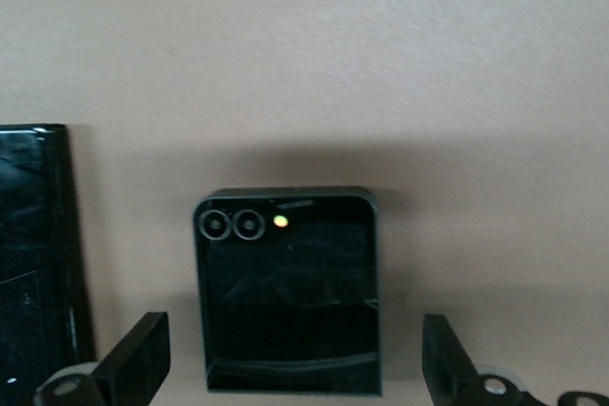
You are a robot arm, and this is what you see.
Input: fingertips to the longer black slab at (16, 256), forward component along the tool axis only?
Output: The longer black slab at (16, 256): 0.016 m.
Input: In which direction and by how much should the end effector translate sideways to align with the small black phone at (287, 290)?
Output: Just about 0.003 m to the left.
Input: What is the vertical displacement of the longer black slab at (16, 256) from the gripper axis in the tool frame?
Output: Moving 0.021 m up aligns it.
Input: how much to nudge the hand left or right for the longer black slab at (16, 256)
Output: 0.119 m to the left or so.
